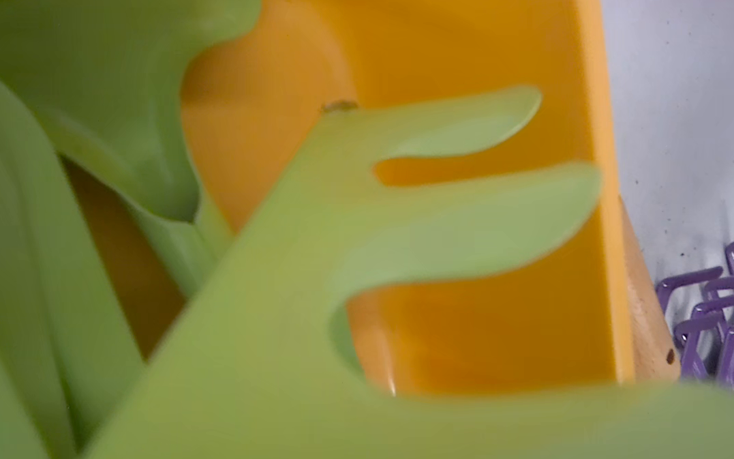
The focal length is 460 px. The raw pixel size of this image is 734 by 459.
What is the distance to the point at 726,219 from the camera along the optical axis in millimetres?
235

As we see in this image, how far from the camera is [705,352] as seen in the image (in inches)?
9.01

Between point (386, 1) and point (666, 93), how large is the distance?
6.43 inches

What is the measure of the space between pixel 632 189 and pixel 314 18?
151mm

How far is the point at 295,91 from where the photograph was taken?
107mm

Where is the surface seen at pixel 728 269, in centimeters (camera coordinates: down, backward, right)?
(2.1, -24.3, 20.6)

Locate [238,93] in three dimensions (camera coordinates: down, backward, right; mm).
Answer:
(-27, -101, -27)

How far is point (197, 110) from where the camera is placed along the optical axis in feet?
0.319

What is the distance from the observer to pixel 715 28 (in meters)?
0.208

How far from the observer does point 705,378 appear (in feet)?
0.759

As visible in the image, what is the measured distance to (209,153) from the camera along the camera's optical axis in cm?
9.9

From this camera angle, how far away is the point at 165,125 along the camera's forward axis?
0.080 m

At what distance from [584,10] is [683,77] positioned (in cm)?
17.5

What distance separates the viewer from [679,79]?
196 mm

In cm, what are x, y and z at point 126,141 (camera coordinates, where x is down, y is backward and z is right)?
(-1.3, -7.8, -3.8)
